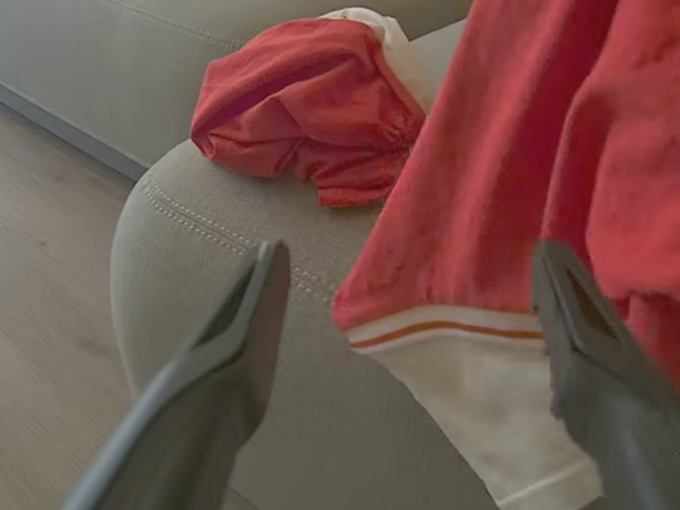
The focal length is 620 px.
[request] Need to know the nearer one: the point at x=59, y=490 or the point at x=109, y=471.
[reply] The point at x=109, y=471
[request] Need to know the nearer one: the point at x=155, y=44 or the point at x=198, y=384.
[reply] The point at x=198, y=384
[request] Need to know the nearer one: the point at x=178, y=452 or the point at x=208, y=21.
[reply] The point at x=178, y=452
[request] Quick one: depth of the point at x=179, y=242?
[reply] 45.6 cm
